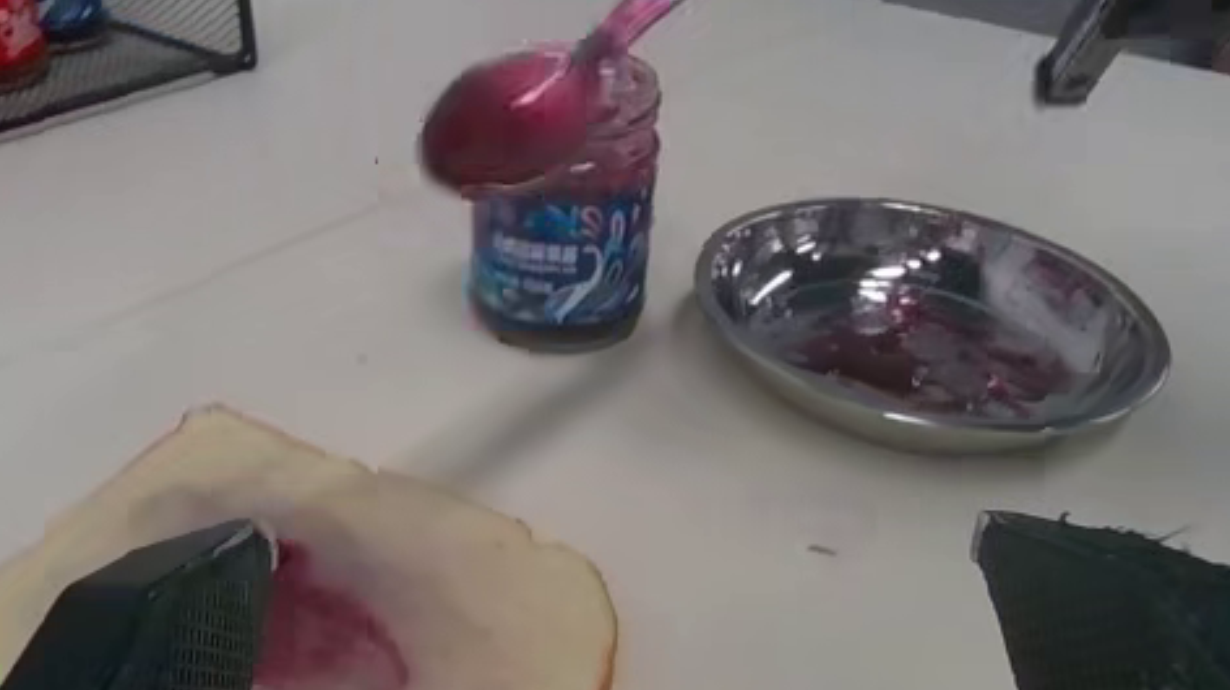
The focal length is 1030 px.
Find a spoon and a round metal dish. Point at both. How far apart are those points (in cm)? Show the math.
Spoon: pixel (512, 118), depth ~ 28.2 cm
Round metal dish: pixel (918, 326), depth ~ 34.1 cm
Offset in the image plane ~ 14.2 cm
Depth offset = 34.1 - 28.2 = 5.9 cm
Straight-line distance = sqrt(offset in the image plane**2 + depth offset**2) = sqrt(14.2**2 + 5.9**2) = 15.4 cm
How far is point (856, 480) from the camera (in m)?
0.28
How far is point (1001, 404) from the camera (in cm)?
31.0
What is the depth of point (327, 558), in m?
0.23
